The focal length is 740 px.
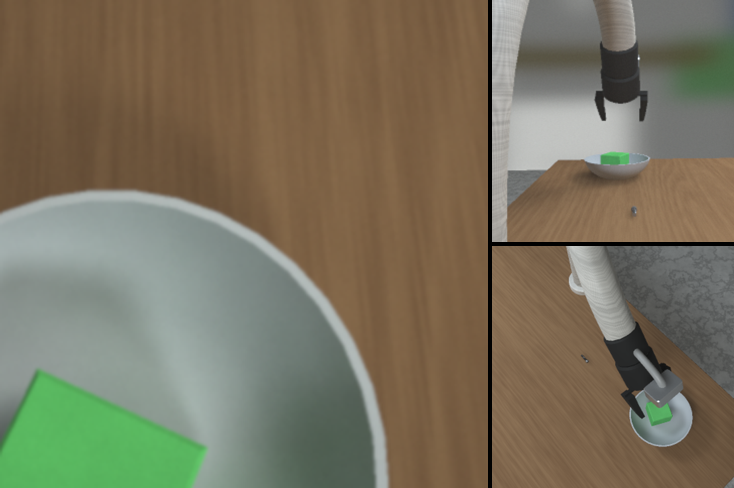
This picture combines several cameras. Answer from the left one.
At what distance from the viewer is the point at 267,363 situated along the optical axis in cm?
23.1

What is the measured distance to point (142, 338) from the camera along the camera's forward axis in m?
0.240

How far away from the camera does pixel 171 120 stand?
267 millimetres

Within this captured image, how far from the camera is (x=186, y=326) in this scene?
23.8cm

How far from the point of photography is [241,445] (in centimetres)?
23.3
